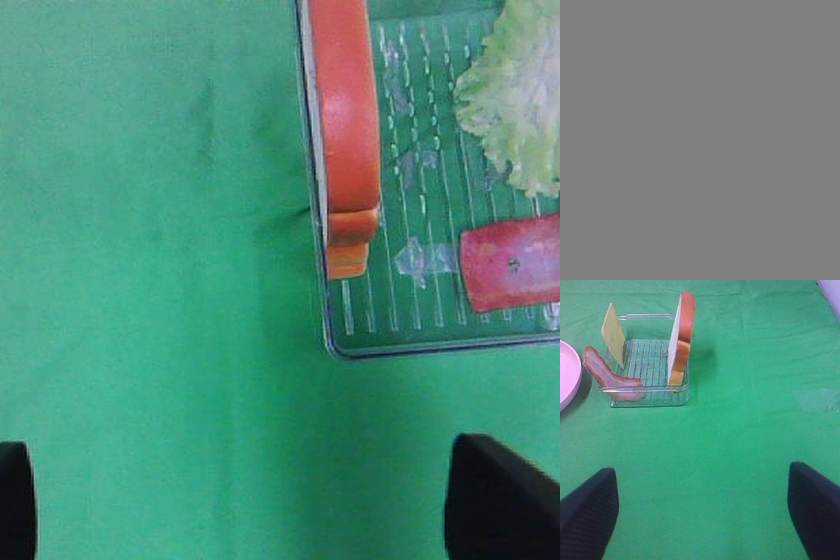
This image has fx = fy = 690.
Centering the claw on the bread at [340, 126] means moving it 3 centimetres to the right and 5 centimetres up.
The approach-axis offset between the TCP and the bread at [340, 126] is 13 centimetres.
